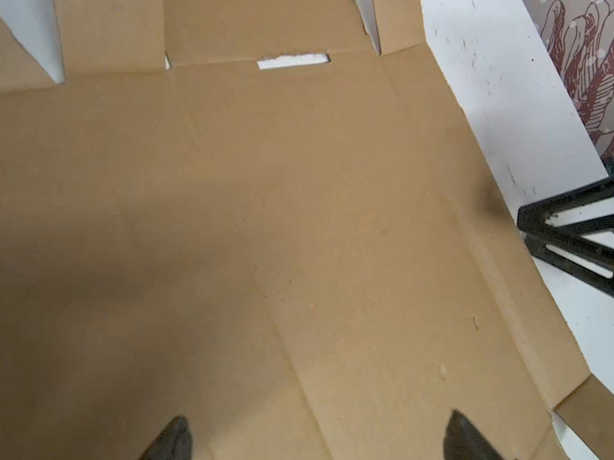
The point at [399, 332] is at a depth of 216 millimeters.
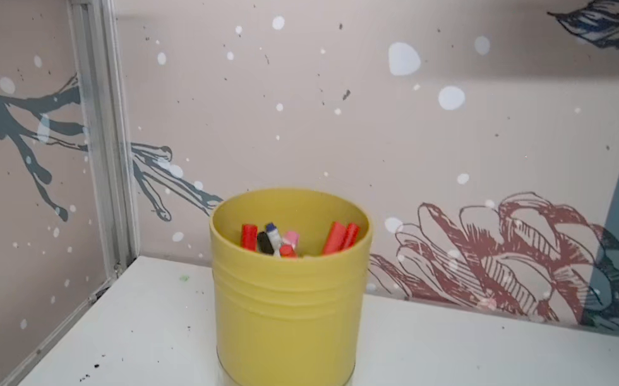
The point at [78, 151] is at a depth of 488 millimeters.
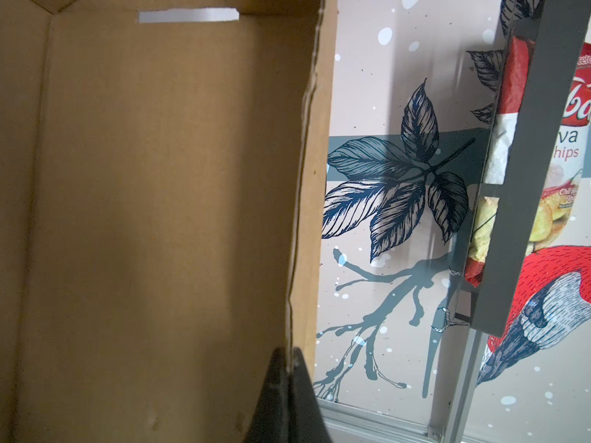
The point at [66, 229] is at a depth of 134 millimeters.
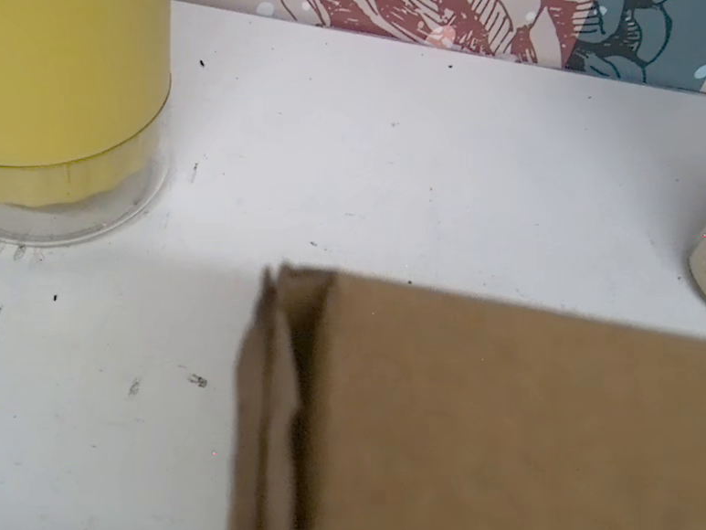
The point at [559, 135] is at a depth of 376 millimeters.
